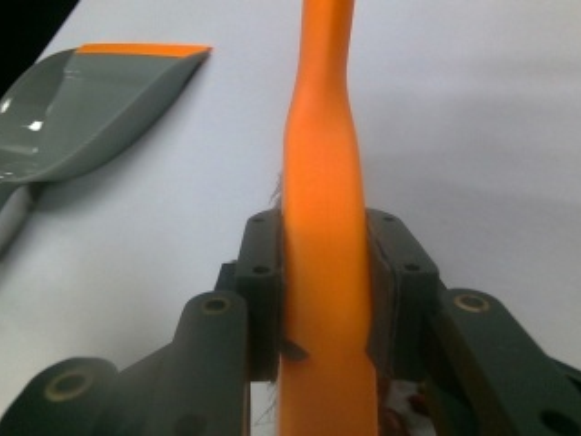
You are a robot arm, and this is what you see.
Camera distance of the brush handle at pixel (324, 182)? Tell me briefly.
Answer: Roughly 8.3 cm from the viewpoint.
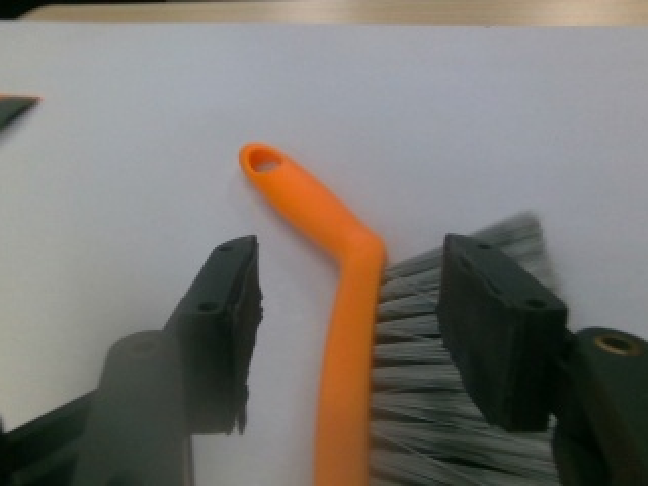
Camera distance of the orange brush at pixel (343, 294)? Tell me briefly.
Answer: Roughly 17.2 cm from the viewpoint.
